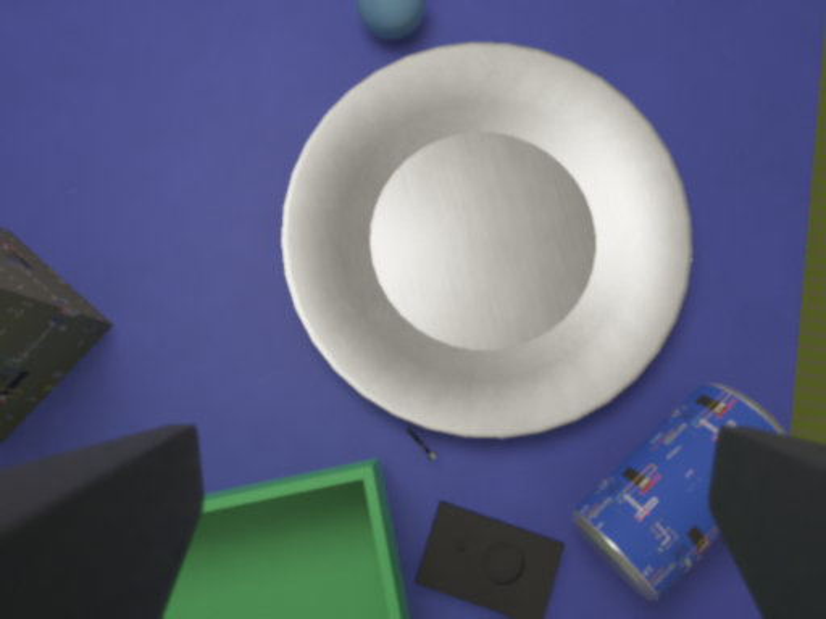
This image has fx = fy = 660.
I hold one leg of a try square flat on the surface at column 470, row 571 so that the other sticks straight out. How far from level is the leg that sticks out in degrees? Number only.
90
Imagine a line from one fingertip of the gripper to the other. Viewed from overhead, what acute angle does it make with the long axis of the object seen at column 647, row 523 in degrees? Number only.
43
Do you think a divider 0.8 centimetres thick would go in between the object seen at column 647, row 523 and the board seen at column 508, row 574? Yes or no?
Yes
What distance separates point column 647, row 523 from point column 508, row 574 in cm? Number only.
10.1
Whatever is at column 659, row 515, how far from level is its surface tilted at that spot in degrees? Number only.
15
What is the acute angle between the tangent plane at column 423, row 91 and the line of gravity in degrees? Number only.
67
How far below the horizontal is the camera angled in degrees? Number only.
80
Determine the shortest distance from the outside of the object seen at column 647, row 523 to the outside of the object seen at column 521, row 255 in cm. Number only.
3.0
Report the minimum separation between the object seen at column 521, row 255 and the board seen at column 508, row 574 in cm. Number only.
4.6
